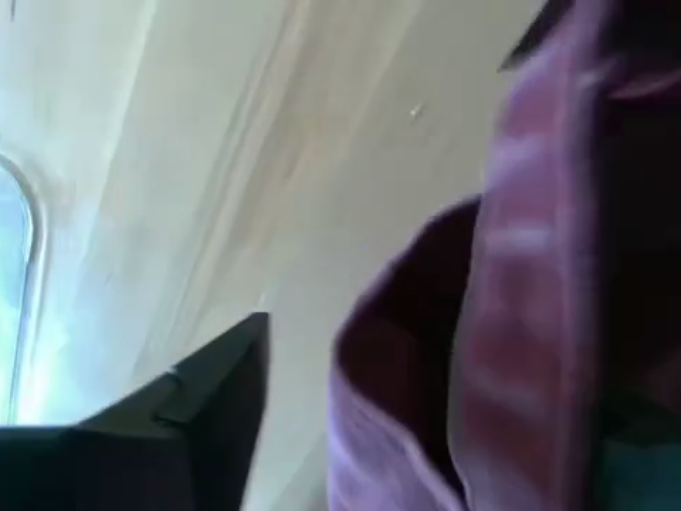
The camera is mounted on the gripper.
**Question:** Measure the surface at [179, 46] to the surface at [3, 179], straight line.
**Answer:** 126 mm

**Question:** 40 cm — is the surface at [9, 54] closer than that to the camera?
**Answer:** yes

